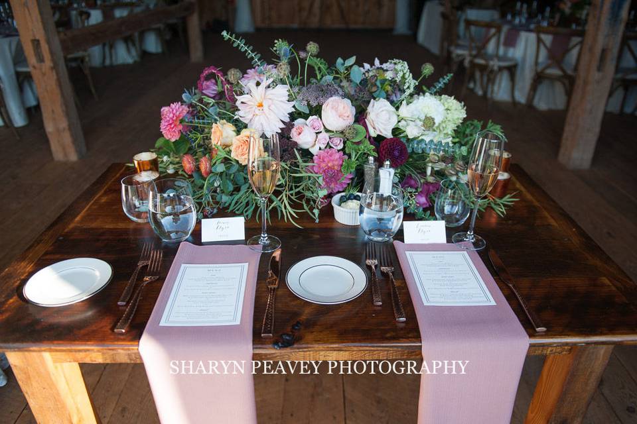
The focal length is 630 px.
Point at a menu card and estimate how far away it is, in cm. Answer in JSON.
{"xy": [206, 295], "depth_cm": 103.6}
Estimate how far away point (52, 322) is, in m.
0.973
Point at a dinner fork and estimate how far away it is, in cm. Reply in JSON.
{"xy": [138, 291], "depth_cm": 103.2}
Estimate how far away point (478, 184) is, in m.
1.170
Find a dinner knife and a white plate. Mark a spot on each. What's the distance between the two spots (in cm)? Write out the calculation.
Dinner knife: at (271, 293), depth ≈ 103.3 cm
White plate: at (68, 281), depth ≈ 106.4 cm
Offset across the image ≈ 34.6 cm
Depth offset = 106.4 - 103.3 = 3.1 cm
Straight-line distance = √(offset across the image² + depth offset²) = √(34.6² + 3.1²) = 34.7 cm
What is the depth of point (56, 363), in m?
0.999
